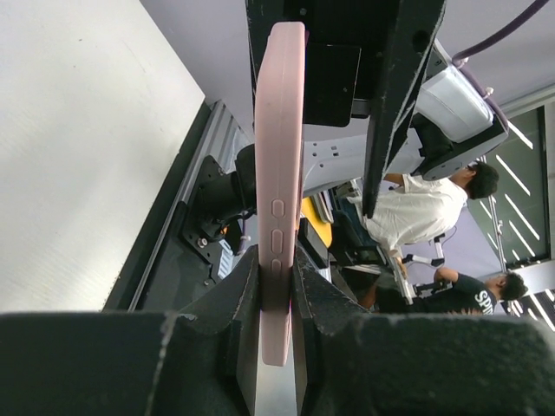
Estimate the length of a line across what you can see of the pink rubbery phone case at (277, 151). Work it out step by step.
Real size ≈ 12.7 cm
Edge pixels: (272, 364), (281, 22)
Size in pixels = √((281 - 272)² + (364 - 22)²) = 342 px
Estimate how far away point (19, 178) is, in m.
0.278
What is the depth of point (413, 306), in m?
2.719
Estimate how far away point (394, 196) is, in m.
2.041
